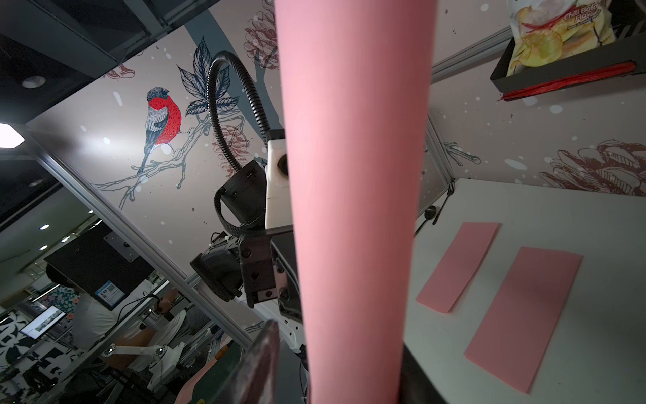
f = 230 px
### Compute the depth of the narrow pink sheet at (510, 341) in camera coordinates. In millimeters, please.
The depth is 439 millimeters.

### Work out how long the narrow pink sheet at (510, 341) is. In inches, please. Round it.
Estimated 12 inches.

